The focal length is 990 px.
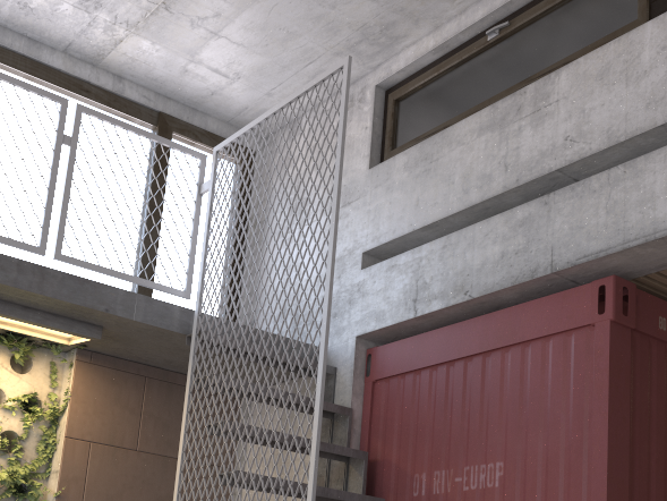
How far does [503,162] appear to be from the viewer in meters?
5.54

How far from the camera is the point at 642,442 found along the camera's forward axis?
4.67m

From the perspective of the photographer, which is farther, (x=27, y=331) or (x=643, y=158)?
(x=27, y=331)

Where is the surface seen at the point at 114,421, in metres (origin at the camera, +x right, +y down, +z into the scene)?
(-1.40, 1.09, 6.33)

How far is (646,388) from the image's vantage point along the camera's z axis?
4782 mm

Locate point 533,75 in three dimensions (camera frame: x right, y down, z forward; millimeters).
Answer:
(1103, -943, 5665)

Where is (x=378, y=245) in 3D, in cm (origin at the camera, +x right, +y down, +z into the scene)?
(28, -3, 628)

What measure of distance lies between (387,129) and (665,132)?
7.53ft

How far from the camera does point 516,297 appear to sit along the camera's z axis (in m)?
5.33

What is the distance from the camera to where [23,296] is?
548 centimetres

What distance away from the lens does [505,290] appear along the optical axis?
17.2 feet

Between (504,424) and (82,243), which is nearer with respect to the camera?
(504,424)

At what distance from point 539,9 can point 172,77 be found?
2.69m

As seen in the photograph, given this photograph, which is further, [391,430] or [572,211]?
[391,430]

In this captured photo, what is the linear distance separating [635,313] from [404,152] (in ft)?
6.75

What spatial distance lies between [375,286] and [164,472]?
1859mm

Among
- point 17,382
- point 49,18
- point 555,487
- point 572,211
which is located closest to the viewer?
point 555,487

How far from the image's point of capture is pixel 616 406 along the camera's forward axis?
458 cm

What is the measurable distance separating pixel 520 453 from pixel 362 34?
117 inches

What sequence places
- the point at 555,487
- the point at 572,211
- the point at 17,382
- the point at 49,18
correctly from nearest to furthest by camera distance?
the point at 555,487
the point at 572,211
the point at 17,382
the point at 49,18

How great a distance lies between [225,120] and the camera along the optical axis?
7730 millimetres

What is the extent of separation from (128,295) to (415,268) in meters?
1.66

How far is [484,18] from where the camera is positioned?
20.0 feet
